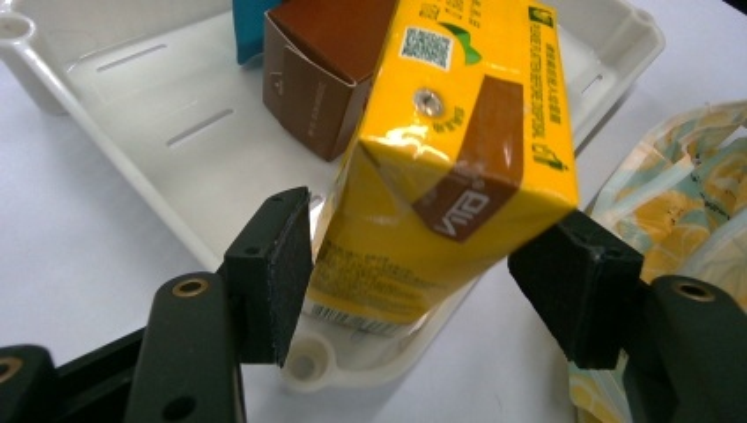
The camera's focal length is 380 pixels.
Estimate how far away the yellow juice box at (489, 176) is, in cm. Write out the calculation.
True span ≈ 3.7 cm
Endpoints: (357, 136), (577, 203)
Span in the image = √((577 − 357)² + (203 − 136)²) = 230 px
Depth = focal length × true span / span in the image = 380 × 3.7 / 230 = 6.1 cm
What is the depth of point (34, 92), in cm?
15.7
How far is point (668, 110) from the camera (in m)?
0.28
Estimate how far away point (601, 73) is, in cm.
27.9
